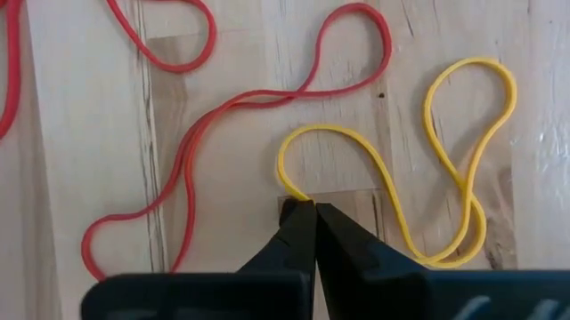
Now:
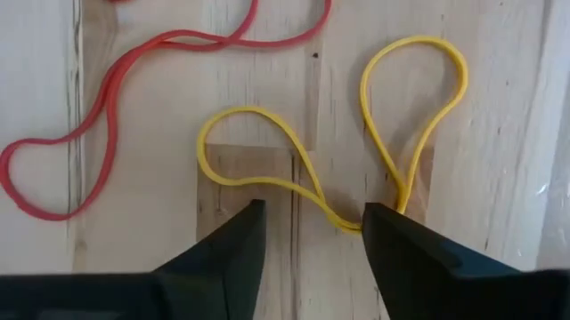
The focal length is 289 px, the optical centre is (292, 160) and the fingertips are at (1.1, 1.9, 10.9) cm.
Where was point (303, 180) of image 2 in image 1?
[387, 222]
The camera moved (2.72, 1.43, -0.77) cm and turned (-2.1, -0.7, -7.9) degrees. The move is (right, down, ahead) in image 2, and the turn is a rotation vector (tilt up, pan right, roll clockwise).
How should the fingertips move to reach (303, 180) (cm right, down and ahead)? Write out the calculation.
Same point in image 1: (387, 222)
Lens distortion: small
With the camera's turn undone = (387, 222) rotated by (2.1, 0.7, 7.9) degrees = (381, 224)
Disparity in x = 381 − 303 = 78 px
Pixels from centre = 381 − 292 = 89 px
Depth = (focal length × move right − pixels from centre × move ahead) ÷ disparity = (289 × 2.72 − 89 × (-0.77)) ÷ 78 = (786.08 − (-68.53)) ÷ 78 = 854.61 ÷ 78 = 11.0 cm
Right of the camera = (x − centre x) × depth ÷ focal length = (303 − 292) × 11.0 ÷ 289 = 0.4 cm
Down from the camera = (y − centre y) × depth ÷ focal length = (180 − 160) × 11.0 ÷ 289 = 0.8 cm
From the fingertips = (right, down, depth) − fingertips = (0.4, 0.8, 11.0) − (1.1, 1.9, 10.9) = (-0.7, -1.1, 0.1) cm
If I closed now, would that point be between the fingertips? maybe
